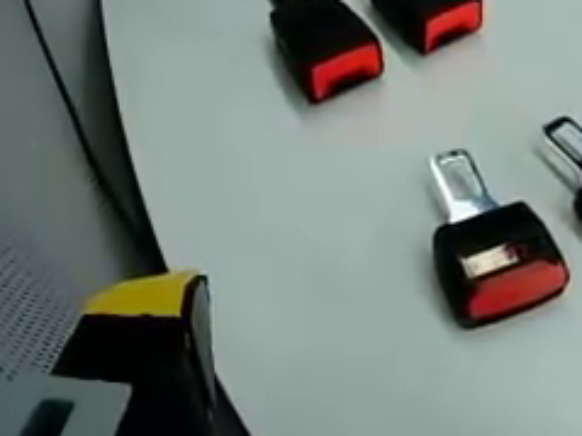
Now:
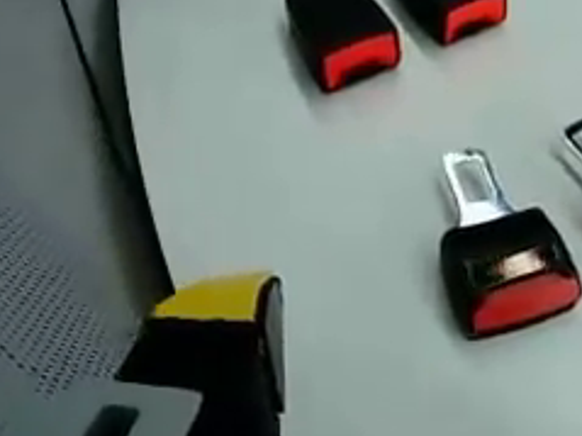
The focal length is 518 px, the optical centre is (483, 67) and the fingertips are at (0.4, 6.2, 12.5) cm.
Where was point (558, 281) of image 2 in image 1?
[546, 269]
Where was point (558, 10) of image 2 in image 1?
[532, 17]
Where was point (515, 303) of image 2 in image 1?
[505, 292]
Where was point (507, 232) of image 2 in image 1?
[495, 226]
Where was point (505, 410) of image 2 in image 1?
[498, 399]
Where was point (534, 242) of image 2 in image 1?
[522, 234]
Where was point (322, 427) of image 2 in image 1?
[324, 424]
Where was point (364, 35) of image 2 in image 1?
[347, 46]
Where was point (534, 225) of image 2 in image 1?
[520, 218]
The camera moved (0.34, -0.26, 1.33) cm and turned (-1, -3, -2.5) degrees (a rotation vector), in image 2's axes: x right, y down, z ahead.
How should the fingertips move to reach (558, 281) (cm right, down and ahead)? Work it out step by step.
In image 1: (546, 269)
Lens distortion: too large to triangulate
Estimated depth ≈ 19.7 cm
Right of the camera ≈ 3.1 cm
Down from the camera ≈ 8.7 cm
Offset = (right, down, depth) − fingertips = (3.1, 8.7, 19.7) − (0.4, 6.2, 12.5) = (2.7, 2.5, 7.2) cm
Would the fingertips close on that exact spot? no
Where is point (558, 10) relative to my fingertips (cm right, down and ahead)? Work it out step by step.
In image 1: (532, 17)
Lens distortion: small
With the camera's turn undone = (532, 17) rotated by (1, 3, 2.5) degrees = (562, 10)
Shift in x = 562 − 558 = 4 px, too small to triangulate
Estimated depth ≈ 35.9 cm
Right of the camera = (x − centre x) × depth ÷ focal length = (558 − 483) × 35.9 ÷ 518 = 5.2 cm
Down from the camera = (y − centre y) × depth ÷ focal length = (10 − 67) × 35.9 ÷ 518 = -4.0 cm
Offset = (right, down, depth) − fingertips = (5.2, -4.0, 35.9) − (0.4, 6.2, 12.5) = (4.8, -10.2, 23.4) cm
Would the fingertips close on that exact spot? no
